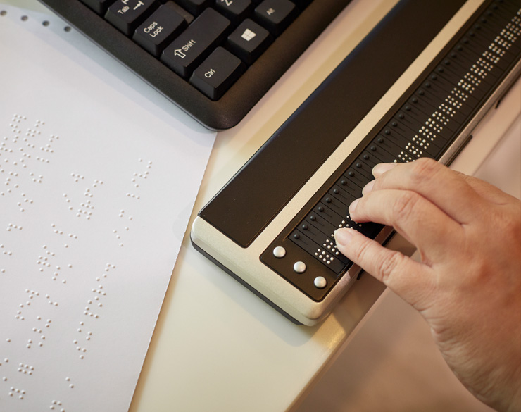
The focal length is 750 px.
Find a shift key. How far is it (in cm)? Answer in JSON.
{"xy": [196, 42], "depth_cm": 40.2}
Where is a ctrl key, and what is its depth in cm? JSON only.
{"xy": [217, 73], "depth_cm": 40.0}
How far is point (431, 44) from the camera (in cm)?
42.1
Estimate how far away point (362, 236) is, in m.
0.365
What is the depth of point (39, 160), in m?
0.393
